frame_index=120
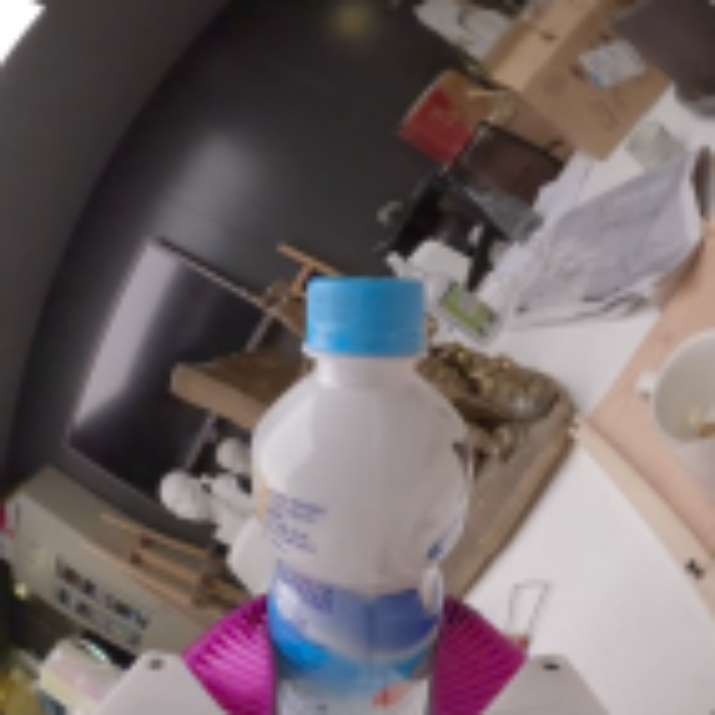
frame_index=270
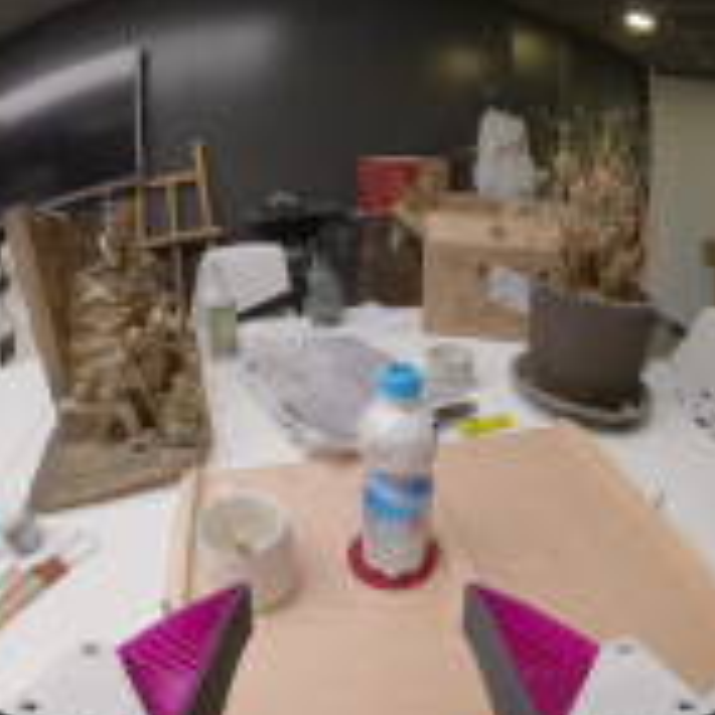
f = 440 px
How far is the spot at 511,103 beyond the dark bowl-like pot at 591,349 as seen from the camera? 1.88 metres
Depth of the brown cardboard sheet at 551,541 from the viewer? 0.42 metres
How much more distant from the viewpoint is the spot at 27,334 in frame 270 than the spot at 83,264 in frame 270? 0.61 metres
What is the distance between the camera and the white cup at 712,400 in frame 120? 0.24 metres
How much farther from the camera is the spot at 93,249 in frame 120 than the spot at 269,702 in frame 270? 2.12 metres
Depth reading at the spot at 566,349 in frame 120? 0.51 metres
